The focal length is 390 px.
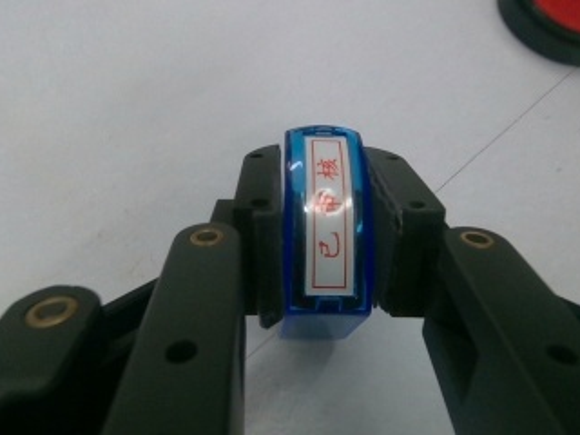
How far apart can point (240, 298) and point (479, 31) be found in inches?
7.23

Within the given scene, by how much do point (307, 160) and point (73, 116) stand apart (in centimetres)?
11.5

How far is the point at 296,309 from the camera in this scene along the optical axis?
0.302 ft

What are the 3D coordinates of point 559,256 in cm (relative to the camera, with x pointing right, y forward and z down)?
(10.3, 14.9, 1.5)

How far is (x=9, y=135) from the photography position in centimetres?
15.2

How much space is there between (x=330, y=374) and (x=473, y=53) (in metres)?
0.154

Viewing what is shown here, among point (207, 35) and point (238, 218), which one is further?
point (207, 35)

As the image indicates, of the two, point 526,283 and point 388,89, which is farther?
point 388,89

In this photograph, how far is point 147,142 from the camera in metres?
0.155

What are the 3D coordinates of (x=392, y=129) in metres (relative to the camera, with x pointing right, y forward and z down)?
(0.043, 0.163, -0.037)

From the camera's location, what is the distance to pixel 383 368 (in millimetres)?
132

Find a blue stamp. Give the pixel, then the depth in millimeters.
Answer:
[327, 232], 89 millimeters

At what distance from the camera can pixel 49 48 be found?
0.167m

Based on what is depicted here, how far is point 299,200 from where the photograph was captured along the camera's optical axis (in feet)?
0.294

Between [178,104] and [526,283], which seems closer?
[526,283]

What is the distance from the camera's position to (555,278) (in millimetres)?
146

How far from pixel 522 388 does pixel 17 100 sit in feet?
0.621

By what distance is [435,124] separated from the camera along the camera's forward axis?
0.165m
